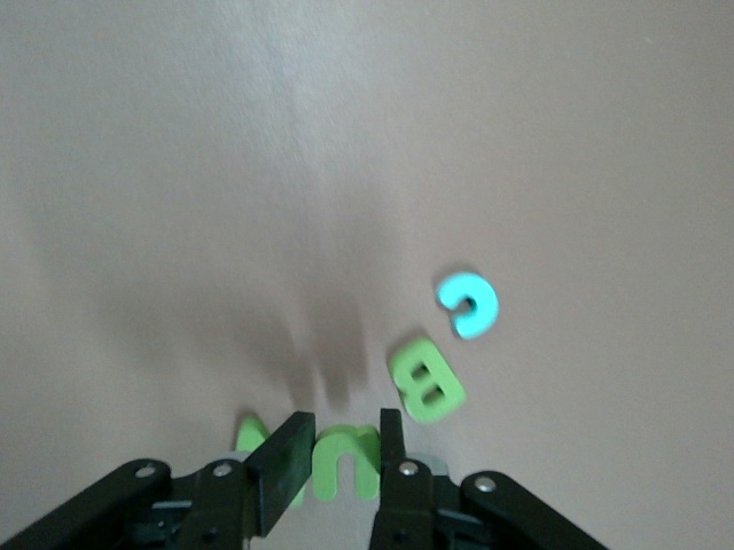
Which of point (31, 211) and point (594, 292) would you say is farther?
point (594, 292)

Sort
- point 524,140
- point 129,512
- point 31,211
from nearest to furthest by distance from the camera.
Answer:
point 129,512, point 31,211, point 524,140

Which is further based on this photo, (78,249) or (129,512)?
(78,249)

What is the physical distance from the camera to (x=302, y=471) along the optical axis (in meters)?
0.150

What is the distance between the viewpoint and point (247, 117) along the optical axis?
0.167 metres

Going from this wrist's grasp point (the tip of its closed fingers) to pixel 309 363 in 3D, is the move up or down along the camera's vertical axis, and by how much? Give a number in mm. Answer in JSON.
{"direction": "up", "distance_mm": 28}

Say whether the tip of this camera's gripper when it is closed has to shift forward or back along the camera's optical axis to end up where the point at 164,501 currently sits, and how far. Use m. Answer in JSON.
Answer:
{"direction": "back", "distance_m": 0.058}

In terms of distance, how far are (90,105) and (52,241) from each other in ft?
0.168

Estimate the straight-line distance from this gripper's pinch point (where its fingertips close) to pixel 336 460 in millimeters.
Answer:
11

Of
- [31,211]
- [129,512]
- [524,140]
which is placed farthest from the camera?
[524,140]

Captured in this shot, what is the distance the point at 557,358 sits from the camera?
0.199 meters

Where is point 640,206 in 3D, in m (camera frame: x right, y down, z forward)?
(0.120, -0.033, 0.196)

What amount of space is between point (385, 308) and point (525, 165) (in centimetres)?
8.4

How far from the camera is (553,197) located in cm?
19.0

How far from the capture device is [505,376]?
0.196 m

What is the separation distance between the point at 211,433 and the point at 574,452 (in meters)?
0.163

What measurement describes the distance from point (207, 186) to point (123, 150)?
0.032 metres

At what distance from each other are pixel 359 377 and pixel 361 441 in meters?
0.026

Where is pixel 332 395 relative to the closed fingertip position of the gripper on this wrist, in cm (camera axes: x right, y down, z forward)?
(-0.6, -1.4, 2.1)

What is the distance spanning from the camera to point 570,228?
0.632ft

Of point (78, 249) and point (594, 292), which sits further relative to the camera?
point (594, 292)

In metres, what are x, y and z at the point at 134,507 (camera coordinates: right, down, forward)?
(-0.055, 0.053, 0.102)

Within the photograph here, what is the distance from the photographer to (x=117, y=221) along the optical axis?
0.540ft

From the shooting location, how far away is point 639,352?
0.205 m

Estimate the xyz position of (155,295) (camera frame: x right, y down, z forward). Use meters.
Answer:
(-0.082, 0.006, 0.170)

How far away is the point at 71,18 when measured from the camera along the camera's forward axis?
0.155m

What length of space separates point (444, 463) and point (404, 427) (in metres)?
0.022
